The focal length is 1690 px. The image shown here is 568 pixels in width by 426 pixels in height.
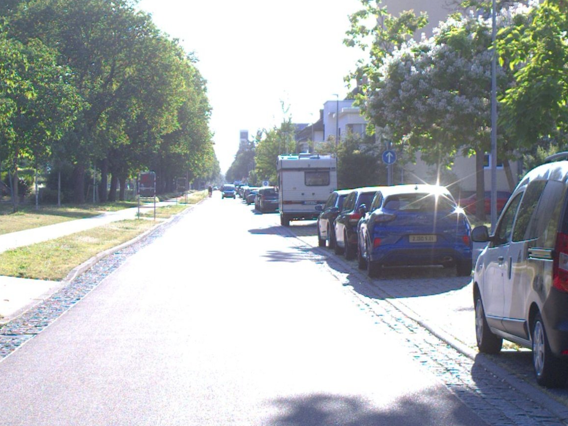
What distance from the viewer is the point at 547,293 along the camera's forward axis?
43.0 ft

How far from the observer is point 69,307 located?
22341 mm

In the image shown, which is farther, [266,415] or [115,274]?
[115,274]

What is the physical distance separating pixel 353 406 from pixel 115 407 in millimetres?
1681

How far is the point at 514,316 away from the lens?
571 inches

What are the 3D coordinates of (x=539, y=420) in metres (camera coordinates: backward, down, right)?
(-11.54, 1.40, 1.73)

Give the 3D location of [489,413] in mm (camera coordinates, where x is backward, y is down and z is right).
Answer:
(-11904, 1394, 1441)

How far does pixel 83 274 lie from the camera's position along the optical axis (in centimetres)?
2881

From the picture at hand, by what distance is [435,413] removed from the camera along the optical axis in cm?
1171

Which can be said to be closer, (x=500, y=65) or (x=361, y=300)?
(x=361, y=300)

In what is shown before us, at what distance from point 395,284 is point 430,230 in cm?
126

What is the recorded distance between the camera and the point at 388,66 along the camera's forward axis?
49.8m

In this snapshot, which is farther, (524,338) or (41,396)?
(524,338)

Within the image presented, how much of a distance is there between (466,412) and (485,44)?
117 feet

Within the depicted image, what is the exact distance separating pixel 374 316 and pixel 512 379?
6844 millimetres

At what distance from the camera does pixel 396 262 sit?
28185mm

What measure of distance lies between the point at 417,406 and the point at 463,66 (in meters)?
34.8

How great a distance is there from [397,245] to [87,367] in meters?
14.1

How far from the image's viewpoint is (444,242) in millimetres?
27796

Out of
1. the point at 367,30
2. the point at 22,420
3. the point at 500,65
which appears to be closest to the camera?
the point at 22,420

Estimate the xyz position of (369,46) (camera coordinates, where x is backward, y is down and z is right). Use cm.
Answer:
(-5859, -572, 296)

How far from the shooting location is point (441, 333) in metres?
18.8

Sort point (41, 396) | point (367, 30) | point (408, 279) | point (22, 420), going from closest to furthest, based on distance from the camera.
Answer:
point (22, 420), point (41, 396), point (408, 279), point (367, 30)
